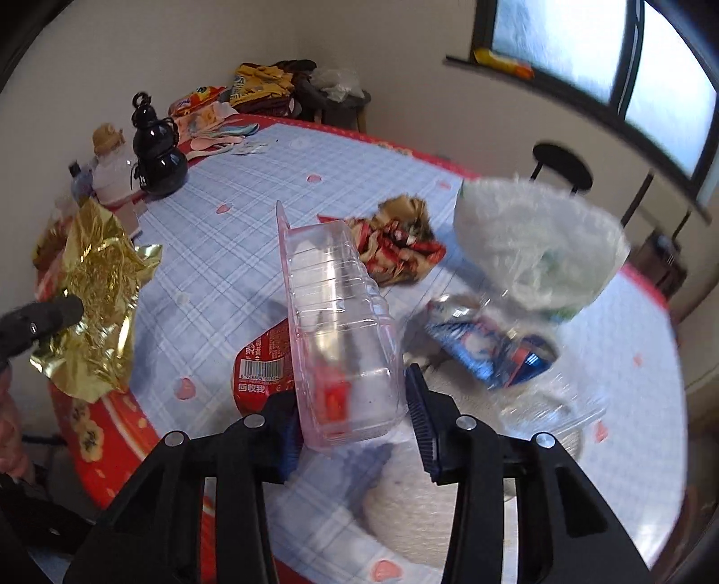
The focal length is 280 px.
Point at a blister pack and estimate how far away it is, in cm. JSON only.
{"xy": [337, 306], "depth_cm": 12.1}
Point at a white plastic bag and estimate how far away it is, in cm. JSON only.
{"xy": [535, 243], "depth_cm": 23.1}
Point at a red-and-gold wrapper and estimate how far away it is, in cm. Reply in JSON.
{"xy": [400, 243], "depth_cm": 28.9}
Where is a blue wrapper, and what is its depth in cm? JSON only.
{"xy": [485, 351], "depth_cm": 20.2}
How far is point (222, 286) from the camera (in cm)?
30.9
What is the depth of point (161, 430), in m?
0.204
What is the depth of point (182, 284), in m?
0.310
